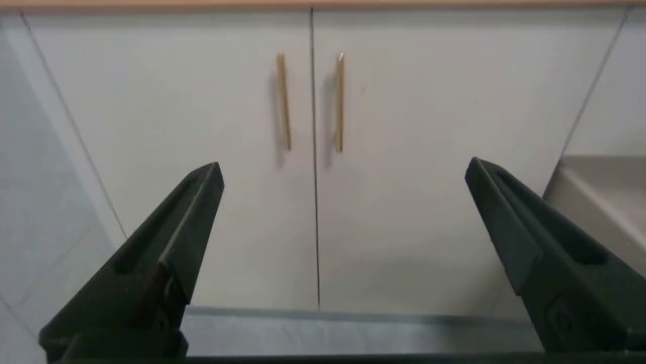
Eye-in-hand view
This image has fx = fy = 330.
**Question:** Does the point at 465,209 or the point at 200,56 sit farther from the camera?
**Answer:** point at 465,209

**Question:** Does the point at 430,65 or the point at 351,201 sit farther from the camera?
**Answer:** point at 351,201

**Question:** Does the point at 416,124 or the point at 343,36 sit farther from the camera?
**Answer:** point at 416,124

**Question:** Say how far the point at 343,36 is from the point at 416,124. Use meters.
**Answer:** 0.173

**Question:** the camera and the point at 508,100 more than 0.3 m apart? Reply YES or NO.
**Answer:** YES

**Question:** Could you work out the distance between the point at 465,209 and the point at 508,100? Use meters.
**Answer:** 0.208

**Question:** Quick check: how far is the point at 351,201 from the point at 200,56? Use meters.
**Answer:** 0.341

